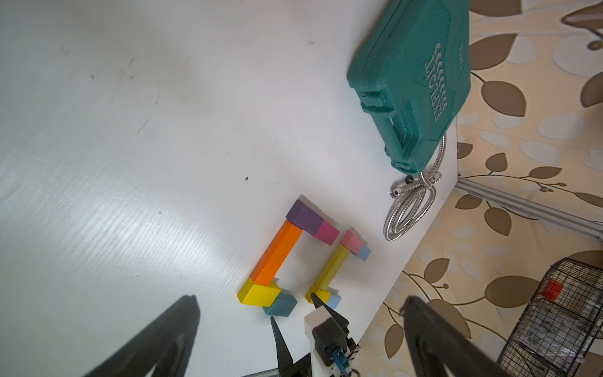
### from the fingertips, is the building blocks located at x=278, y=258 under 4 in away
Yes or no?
No

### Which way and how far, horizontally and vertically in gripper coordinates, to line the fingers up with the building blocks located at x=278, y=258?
Left: 1.2 in / down: 4.9 in

